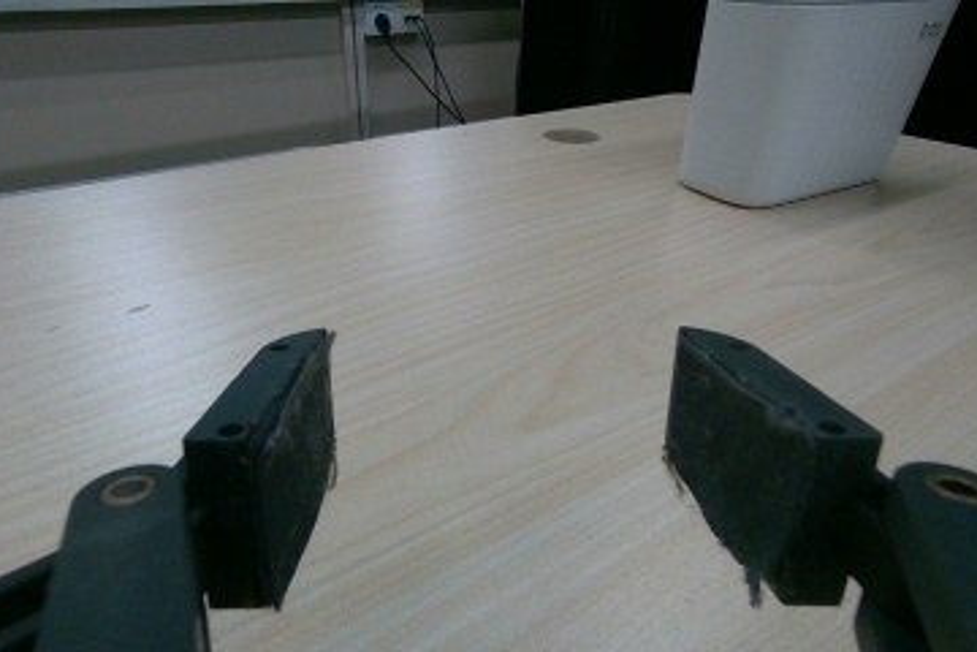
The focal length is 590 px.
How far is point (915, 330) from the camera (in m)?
0.243
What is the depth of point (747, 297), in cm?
26.5
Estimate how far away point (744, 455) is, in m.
0.079
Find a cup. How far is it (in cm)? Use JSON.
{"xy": [801, 104], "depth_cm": 32.1}
